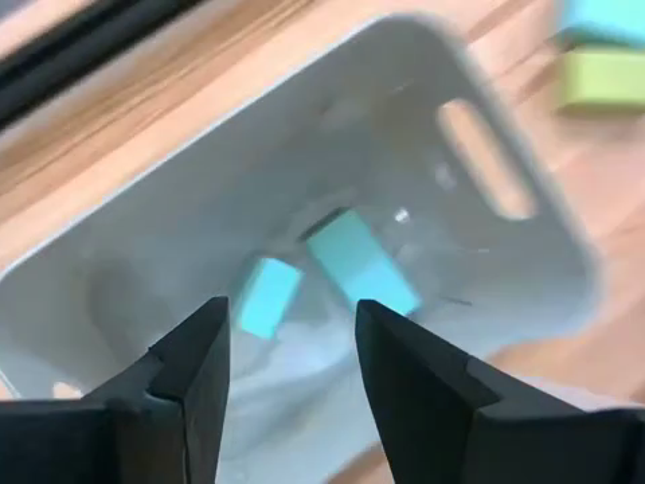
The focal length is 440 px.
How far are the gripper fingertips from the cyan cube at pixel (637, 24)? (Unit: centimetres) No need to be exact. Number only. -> 27
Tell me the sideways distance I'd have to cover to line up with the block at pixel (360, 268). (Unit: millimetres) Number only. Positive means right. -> +37
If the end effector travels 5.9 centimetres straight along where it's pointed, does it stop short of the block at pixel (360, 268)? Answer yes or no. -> yes
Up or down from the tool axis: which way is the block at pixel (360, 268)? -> down
